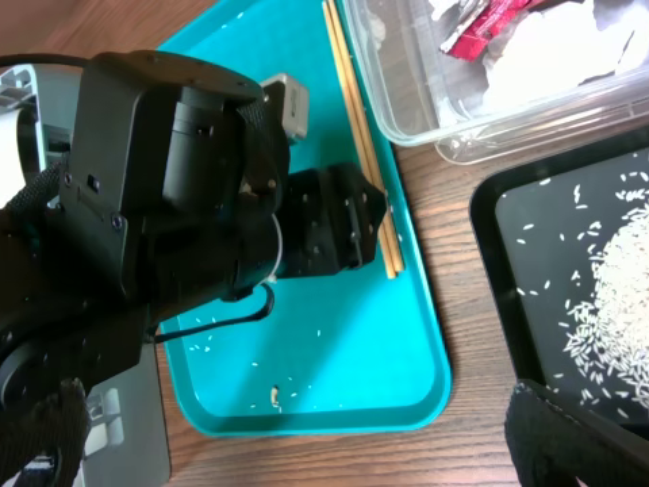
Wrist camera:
The side of the gripper that the wooden chopstick at 390,248 is on is the right.
Ignoring sideways offset, the wooden chopstick at 390,248 is ahead of the fingertips along the gripper's axis by twenty-five centimetres.
